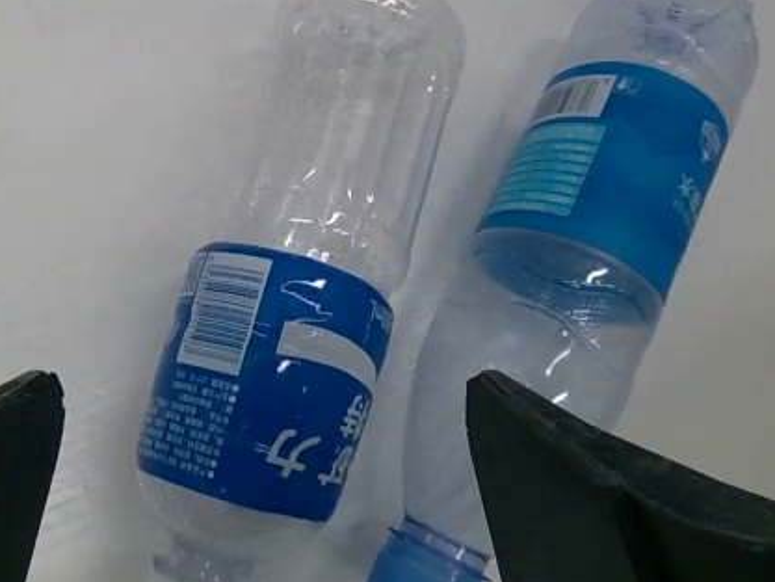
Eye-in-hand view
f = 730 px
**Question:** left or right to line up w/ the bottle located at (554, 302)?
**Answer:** right

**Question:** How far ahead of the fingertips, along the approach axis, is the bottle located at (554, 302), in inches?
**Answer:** 2.0

